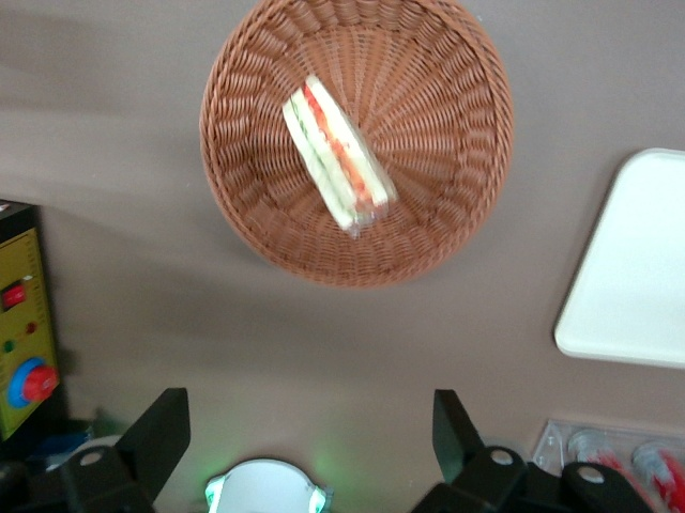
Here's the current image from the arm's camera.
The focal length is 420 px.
Which is the more distant of point column 294, row 465 and point column 606, row 477? Tell me briefly.
Answer:
That's point column 294, row 465.
Where along the depth axis is point column 387, row 454, counting from the camera? Tell me briefly.
Answer:
Roughly 638 mm.
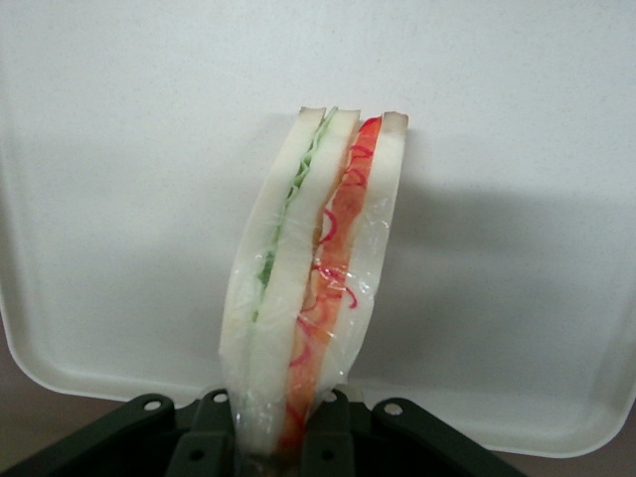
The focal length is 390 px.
Which is the more distant of point column 231, row 330 and point column 259, row 129? Tell me briefly.
Answer:
That's point column 259, row 129.
Where along the depth axis is point column 431, row 143, counting from the camera? Tell me briefly.
Answer:
Roughly 190 mm.
